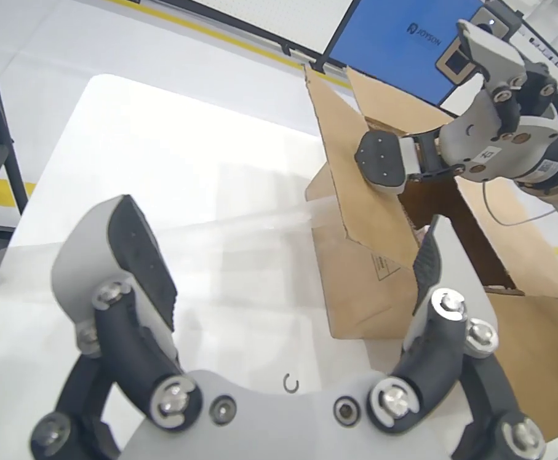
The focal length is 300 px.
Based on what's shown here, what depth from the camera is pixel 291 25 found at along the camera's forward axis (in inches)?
84.23

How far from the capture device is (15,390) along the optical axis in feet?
0.737

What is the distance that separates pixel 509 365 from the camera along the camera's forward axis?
0.756 feet

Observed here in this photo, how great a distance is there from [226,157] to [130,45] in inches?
65.27

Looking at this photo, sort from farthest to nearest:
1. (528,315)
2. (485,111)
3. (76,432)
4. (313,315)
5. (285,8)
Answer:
(285,8), (313,315), (528,315), (485,111), (76,432)

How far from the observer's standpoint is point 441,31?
226.2 cm

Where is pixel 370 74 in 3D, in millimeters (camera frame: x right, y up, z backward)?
(848, 1445, -2585)

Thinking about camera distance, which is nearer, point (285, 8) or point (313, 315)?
point (313, 315)

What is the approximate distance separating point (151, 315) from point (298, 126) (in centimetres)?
191.3

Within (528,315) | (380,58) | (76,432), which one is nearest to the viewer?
(76,432)

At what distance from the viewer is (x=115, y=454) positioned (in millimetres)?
72

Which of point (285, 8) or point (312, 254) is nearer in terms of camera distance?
point (312, 254)

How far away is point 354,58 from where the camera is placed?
242.4 cm

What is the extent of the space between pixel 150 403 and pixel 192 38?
2336 mm

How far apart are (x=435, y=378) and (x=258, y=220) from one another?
0.359m

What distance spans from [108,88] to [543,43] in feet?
11.972

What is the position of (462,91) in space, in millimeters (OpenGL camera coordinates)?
(1870, 1410, -2789)

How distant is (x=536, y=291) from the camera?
1.133 ft

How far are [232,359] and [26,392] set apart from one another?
0.552ft

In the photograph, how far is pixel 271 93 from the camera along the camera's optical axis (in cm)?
194.6

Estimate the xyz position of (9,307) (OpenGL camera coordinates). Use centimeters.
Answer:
(-22.9, -6.6, -24.8)

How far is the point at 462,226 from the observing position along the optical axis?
445 millimetres

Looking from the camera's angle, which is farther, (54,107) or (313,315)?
(54,107)
